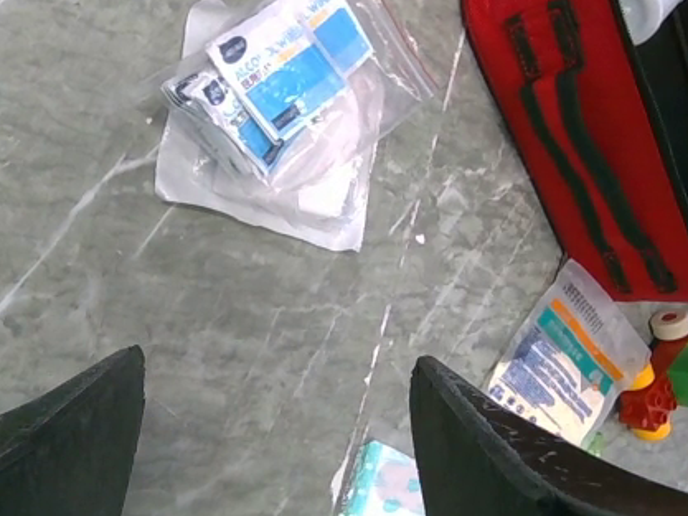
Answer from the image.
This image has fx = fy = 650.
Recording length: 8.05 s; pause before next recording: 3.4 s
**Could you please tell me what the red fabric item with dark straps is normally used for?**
It is normally used for storing and carrying things.

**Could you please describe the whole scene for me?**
Several items are spread over a grey, marble-patterned surface, with two dark gripper fingers reaching in from the bottom. At the top is a clear plastic bag holding blue and white packets, and a red fabric bag with dark straps is at the upper right. A printed packet and a colourful plastic object lie on the right, and part of a light teal item shows at the bottom.

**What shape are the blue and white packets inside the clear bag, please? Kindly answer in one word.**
Rectangular

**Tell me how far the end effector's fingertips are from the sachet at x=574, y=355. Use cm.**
About 32.9 centimetres.

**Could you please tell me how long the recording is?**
8.05 s

